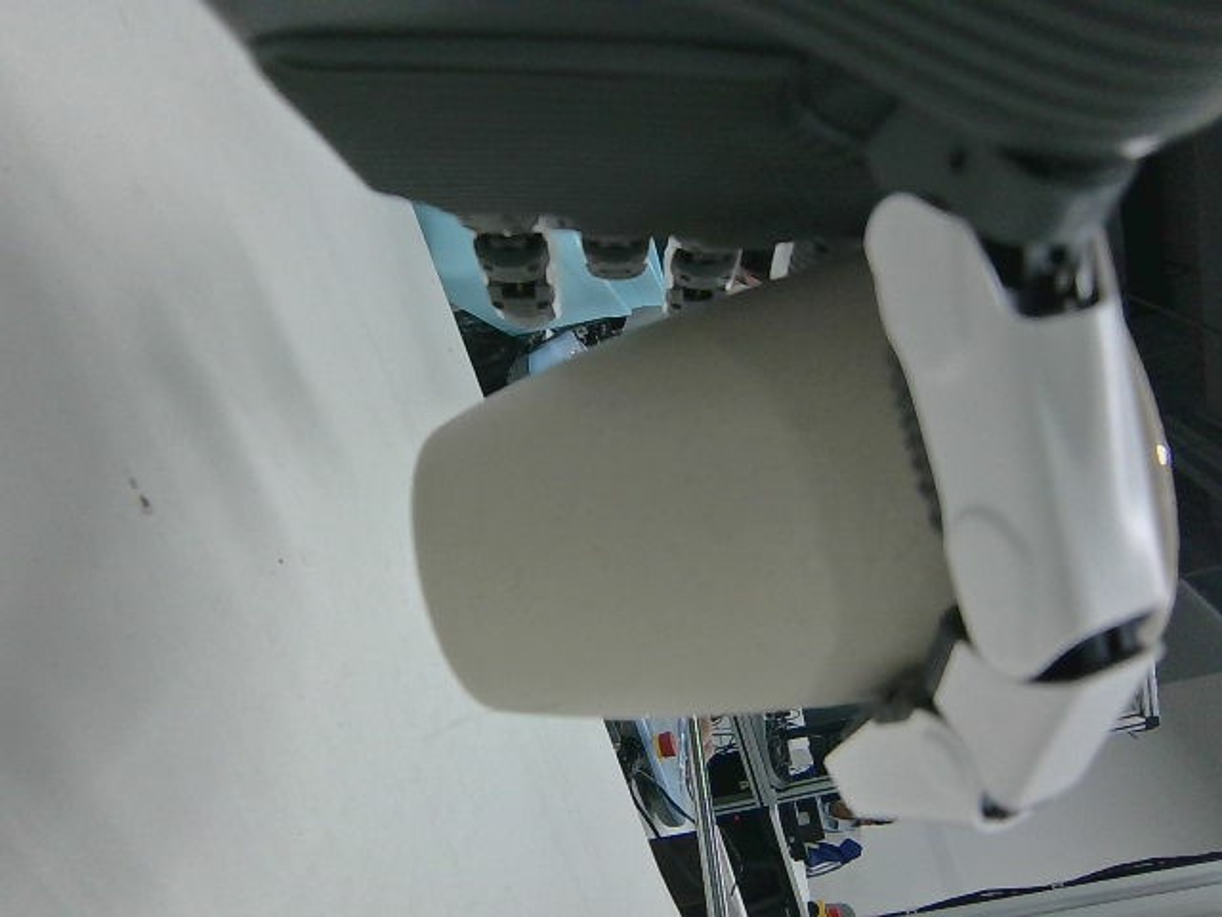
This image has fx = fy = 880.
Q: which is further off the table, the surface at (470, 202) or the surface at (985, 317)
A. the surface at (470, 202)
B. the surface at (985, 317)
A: B
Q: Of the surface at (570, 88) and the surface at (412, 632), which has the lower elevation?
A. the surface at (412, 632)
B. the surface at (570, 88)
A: A
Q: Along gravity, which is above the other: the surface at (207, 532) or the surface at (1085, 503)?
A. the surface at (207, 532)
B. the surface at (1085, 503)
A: B
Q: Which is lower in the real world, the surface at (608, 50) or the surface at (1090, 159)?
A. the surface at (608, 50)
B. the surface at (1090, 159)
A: A
